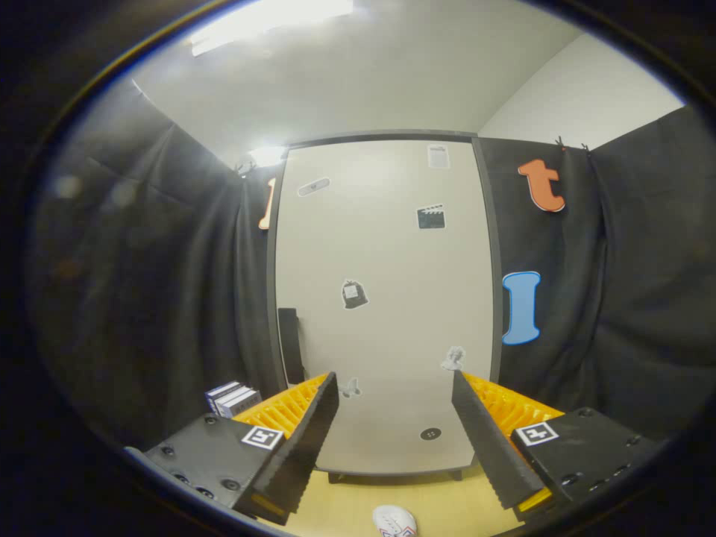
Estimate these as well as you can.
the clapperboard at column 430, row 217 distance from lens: 0.37 meters
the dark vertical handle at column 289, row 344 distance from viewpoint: 0.36 meters
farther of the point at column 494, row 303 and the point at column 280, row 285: the point at column 280, row 285
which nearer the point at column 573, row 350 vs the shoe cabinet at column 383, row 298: the shoe cabinet at column 383, row 298
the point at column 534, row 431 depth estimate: 0.05 meters
